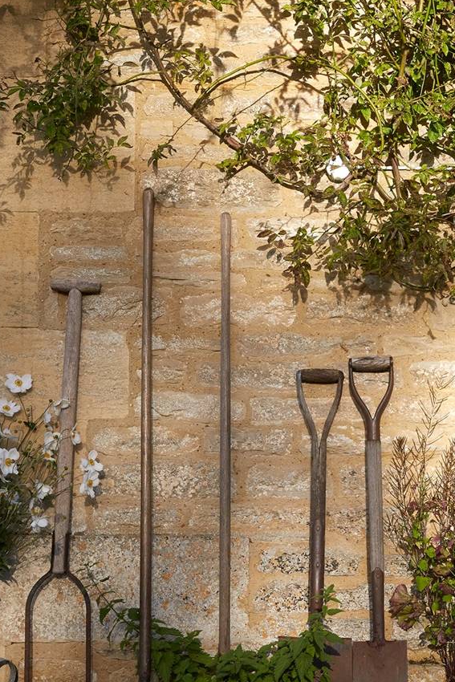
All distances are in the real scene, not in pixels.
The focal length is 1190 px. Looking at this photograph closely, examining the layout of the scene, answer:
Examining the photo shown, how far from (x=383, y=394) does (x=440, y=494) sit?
1.28 ft

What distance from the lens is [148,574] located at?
402 centimetres

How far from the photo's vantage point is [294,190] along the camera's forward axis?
420cm

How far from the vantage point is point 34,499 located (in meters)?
4.07

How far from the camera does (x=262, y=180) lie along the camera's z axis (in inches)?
165

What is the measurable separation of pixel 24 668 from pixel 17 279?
1.32 metres

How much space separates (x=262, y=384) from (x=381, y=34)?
1.29 meters

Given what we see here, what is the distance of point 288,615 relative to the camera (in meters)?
4.14

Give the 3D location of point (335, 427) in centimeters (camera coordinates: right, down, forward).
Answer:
(38, 30, 417)

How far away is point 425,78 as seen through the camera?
4.08 m

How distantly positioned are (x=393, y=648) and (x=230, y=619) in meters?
0.57

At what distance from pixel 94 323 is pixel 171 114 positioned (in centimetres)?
79

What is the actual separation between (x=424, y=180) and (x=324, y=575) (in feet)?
4.58

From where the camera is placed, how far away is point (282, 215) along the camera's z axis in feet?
13.8

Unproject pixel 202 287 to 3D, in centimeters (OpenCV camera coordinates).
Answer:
(-9, -19, 419)

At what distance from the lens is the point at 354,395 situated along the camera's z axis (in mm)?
4104

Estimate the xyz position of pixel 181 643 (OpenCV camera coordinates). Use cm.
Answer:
(-15, 99, 402)

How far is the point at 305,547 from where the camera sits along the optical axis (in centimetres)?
414
